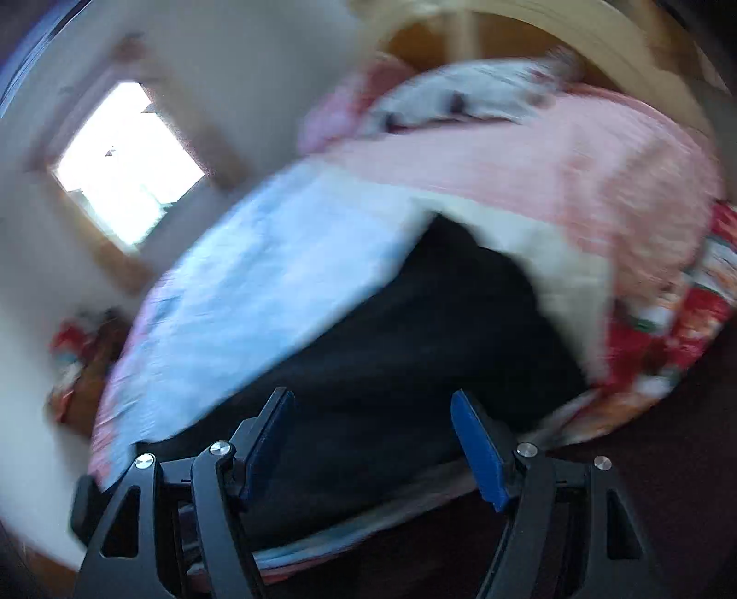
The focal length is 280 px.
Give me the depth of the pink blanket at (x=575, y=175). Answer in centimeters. ~16.4 centimeters
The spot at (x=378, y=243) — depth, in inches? ~11.3 inches
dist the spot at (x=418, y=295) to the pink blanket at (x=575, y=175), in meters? ~0.171 meters
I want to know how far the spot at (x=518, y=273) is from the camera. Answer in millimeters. ~143 millimeters
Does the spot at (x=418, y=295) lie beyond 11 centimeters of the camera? yes
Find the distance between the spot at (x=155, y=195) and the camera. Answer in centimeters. ~174.8 centimeters
